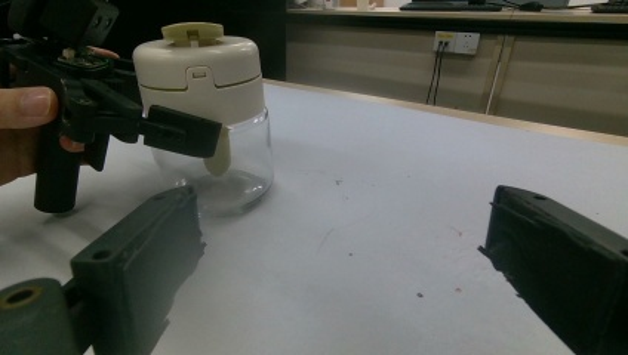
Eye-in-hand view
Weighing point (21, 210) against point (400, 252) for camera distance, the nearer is point (400, 252).
